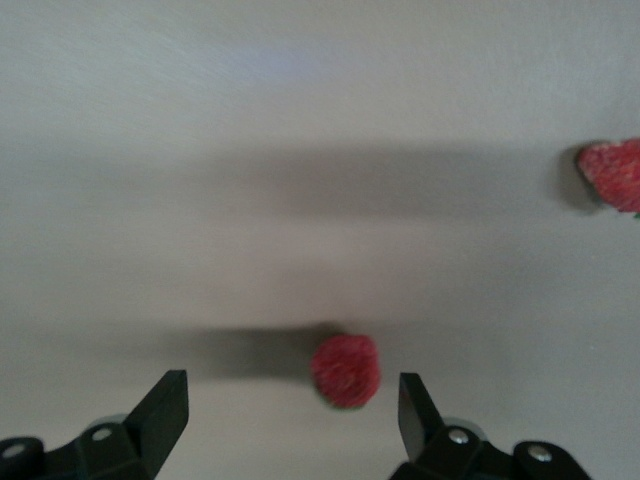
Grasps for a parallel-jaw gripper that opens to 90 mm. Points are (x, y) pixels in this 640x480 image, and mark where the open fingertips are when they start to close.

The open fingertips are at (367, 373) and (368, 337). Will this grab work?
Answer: No

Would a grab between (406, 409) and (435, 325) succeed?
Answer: No

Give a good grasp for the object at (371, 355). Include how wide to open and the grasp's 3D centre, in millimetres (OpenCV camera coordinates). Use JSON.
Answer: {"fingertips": [[289, 366], [397, 347]], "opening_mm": 52, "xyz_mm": [10, 55, 184]}

